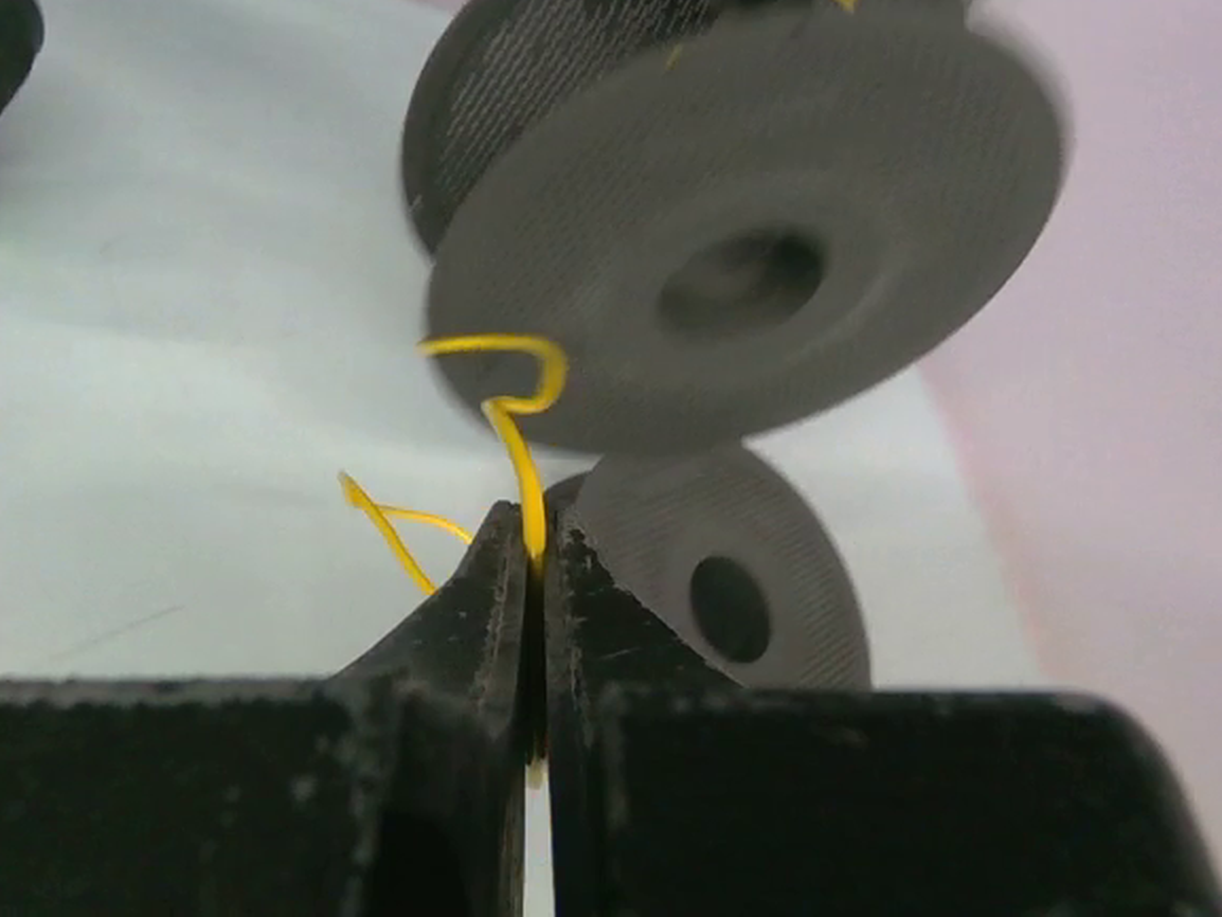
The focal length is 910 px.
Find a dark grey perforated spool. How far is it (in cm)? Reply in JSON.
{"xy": [839, 134], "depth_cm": 23.0}
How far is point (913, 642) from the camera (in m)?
0.626
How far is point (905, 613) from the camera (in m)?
0.634
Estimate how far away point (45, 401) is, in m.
0.375
